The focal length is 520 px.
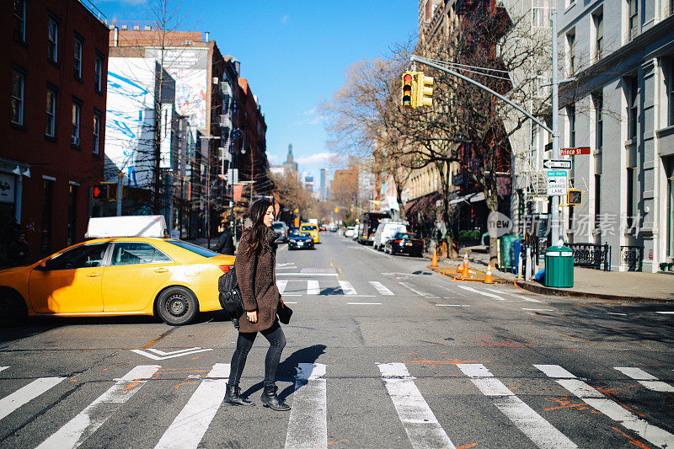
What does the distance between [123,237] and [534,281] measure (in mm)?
13209

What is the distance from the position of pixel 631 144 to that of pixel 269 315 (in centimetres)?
2263

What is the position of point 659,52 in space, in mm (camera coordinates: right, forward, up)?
(12588, 20422, 6714)

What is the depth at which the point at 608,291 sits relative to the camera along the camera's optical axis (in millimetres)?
15102

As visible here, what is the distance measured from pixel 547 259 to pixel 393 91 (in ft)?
53.6

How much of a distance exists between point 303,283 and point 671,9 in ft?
57.1

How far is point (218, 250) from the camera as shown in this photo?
552 inches

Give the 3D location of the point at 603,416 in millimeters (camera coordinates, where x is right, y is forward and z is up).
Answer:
(2474, 4852, -1783)

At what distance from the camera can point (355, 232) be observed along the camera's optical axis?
7862 cm

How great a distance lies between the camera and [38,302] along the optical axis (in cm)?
908

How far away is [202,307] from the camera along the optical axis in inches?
363

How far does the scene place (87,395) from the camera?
5.36 metres

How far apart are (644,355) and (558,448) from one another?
13.9 feet

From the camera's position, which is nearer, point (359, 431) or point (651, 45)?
point (359, 431)

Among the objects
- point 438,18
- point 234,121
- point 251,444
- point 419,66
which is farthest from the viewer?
point 234,121

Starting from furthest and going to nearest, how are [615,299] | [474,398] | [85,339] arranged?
[615,299], [85,339], [474,398]

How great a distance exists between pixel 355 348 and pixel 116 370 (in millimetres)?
3202

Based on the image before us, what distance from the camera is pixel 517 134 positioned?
1352 inches

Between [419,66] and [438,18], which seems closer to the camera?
[419,66]

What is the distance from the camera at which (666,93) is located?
20562mm

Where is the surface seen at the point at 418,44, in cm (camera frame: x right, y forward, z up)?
(427, 2747, 947)

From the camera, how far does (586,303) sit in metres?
13.4
